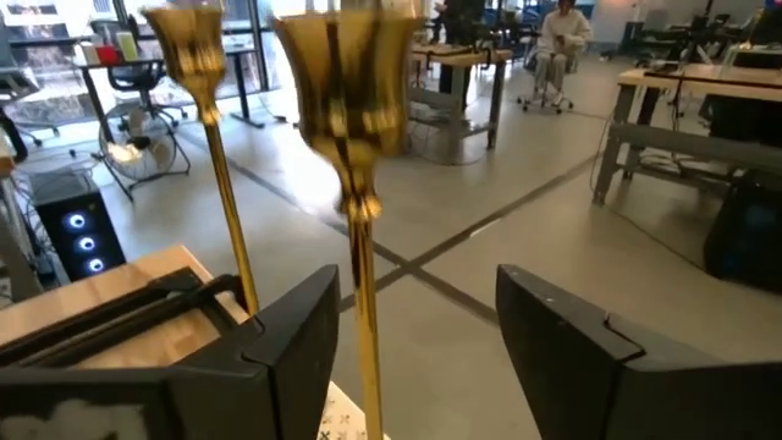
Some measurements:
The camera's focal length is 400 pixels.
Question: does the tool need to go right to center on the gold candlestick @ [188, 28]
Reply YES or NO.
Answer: NO

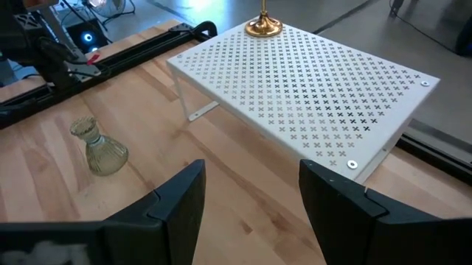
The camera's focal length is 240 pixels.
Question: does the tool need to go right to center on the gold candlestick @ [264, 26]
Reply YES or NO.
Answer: YES

